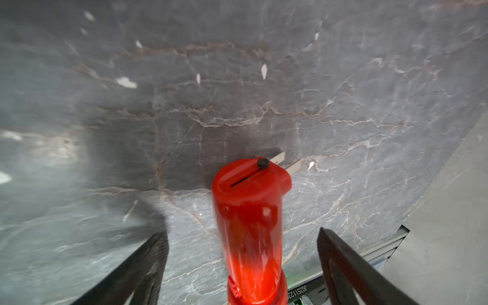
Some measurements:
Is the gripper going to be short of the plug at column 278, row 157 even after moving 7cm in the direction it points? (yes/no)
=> no
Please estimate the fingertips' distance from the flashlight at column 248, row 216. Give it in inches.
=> The separation between the fingertips and the flashlight at column 248, row 216 measures 1.1in.
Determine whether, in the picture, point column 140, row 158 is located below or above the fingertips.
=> Point column 140, row 158 appears above the fingertips in the picture.
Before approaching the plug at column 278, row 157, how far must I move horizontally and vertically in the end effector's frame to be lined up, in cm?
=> The in-plane displacement from the gripper axis to the plug at column 278, row 157 amounts to 2.3cm to the right and 3.1cm up.
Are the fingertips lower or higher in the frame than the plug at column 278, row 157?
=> The fingertips are lower in the frame.
